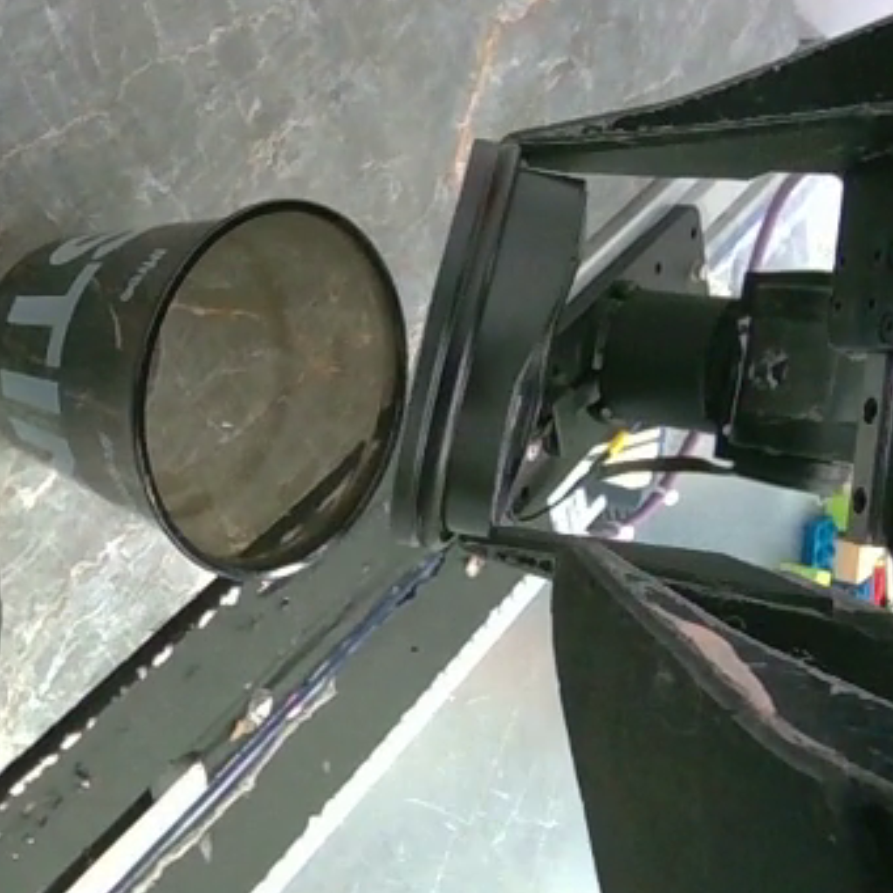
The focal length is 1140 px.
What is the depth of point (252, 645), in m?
0.409
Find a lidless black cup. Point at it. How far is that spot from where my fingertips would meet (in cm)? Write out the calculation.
Where the fingertips would meet: at (270, 567), depth ≈ 14.9 cm
Lidless black cup: at (195, 344), depth ≈ 35.0 cm
Forward = object depth - fingertip depth = 35.0 - 14.9 = 20.1 cm
Right of the fingertips ≈ -2.6 cm
Down from the fingertips ≈ -4.3 cm
Distance = sqrt(forward^2 + right^2 + down^2) = sqrt(20.1^2 + (-2.6)^2 + (-4.3)^2) = 20.7 cm
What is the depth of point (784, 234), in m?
0.692
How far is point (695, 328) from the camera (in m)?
0.495
